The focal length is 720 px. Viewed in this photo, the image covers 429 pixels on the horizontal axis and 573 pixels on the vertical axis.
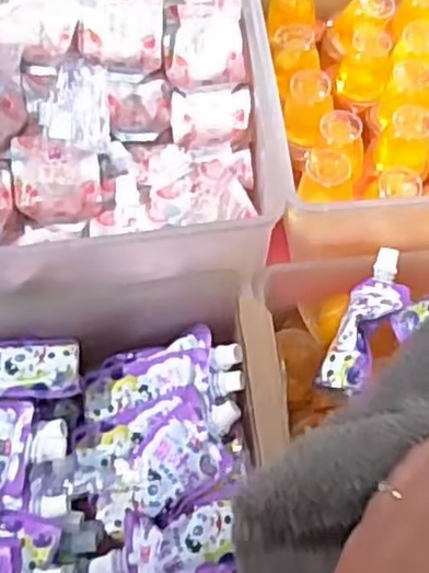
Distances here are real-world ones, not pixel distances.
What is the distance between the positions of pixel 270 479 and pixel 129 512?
283mm

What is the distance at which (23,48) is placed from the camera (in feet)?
2.01

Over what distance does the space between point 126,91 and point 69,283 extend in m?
0.17

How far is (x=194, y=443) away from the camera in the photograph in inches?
23.18

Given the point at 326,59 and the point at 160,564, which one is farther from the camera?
the point at 326,59

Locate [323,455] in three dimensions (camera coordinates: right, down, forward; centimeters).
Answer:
(4.7, 7.1, 31.5)

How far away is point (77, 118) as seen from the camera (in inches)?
24.32

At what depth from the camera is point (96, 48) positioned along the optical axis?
0.60 metres

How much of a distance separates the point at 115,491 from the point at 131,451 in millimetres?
30

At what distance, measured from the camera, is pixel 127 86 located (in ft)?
2.05

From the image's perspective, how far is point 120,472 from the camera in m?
0.59

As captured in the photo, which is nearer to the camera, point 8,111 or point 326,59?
point 8,111

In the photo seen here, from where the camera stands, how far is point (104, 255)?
0.56 meters

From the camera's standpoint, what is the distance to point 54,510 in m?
0.57

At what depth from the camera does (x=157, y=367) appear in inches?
24.39

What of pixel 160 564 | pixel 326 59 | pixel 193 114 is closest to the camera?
pixel 160 564

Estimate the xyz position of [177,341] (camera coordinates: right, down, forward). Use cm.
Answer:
(-3.0, 4.5, 63.0)

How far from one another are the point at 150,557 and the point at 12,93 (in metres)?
0.38

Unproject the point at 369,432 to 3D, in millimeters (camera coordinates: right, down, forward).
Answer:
(65, 61, 306)

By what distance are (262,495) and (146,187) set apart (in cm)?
35.1

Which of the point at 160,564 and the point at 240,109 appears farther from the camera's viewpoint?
the point at 240,109

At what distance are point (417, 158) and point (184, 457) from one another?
311mm

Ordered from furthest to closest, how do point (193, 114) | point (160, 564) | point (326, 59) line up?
point (326, 59)
point (193, 114)
point (160, 564)
